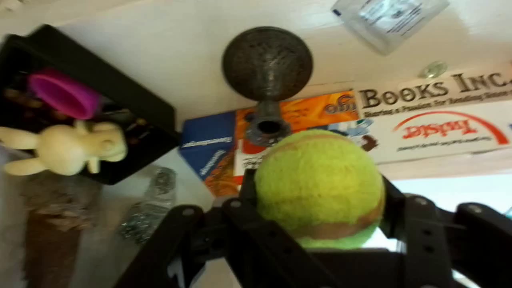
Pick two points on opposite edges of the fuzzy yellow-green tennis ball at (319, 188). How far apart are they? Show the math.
True size ≈ 5.9 cm
Opposite edges: (255, 188), (384, 189)
Size in pixels = √((384 − 255)² + (189 − 188)²) = 129 px
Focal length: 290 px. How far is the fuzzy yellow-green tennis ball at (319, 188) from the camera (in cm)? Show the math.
Depth = focal length × true size ÷ size in pixels = 290 × 5.9 ÷ 129 = 13.3 cm
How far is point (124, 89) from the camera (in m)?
0.298
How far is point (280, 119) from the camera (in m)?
0.246
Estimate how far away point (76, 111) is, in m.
0.308
